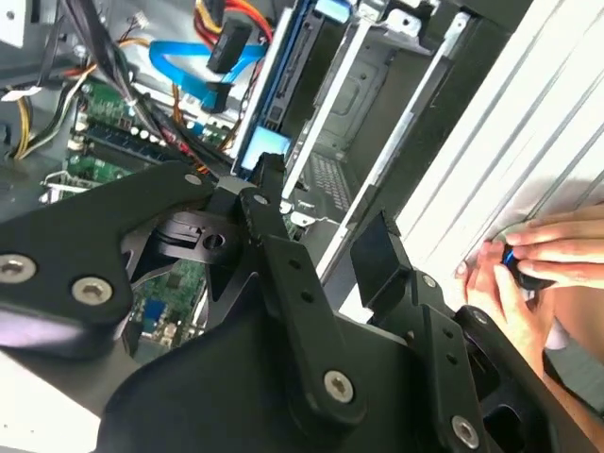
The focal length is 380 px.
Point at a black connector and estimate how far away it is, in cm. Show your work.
Location: (236, 33)
Opposite edges: (217, 73), (241, 21)
Apparent size = sqrt((241 - 217)^2 + (73 - 21)^2) = 57 px
Real size ≈ 2.5 cm
Depth = focal length * real size / apparent size = 380 * 2.5 / 57 = 16.7 cm
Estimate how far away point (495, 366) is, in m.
0.098
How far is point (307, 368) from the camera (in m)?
0.062
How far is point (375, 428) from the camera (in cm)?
6.5
